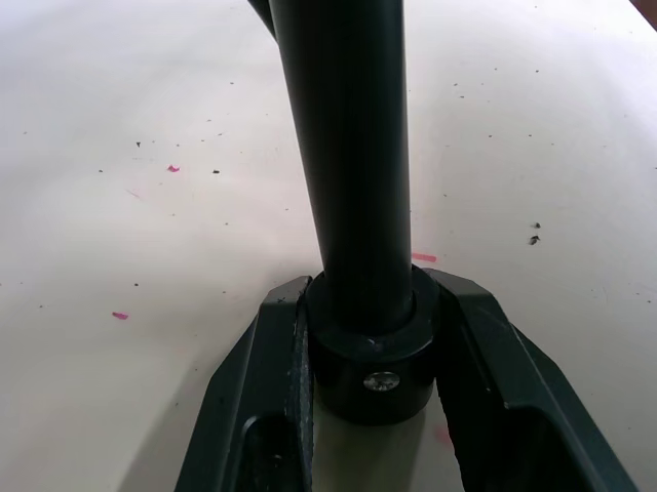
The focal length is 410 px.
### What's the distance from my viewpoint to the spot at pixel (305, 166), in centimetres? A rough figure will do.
Somewhere near 6 cm.

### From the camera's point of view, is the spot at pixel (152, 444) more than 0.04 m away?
Yes

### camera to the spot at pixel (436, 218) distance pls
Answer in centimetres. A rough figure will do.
Somewhere near 13 cm.

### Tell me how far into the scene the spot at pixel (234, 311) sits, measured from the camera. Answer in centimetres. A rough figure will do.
About 11 cm from the camera.

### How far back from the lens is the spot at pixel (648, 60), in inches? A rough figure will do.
It's 9 in away.

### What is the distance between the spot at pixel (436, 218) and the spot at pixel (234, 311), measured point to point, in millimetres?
Somewhere around 70 mm.

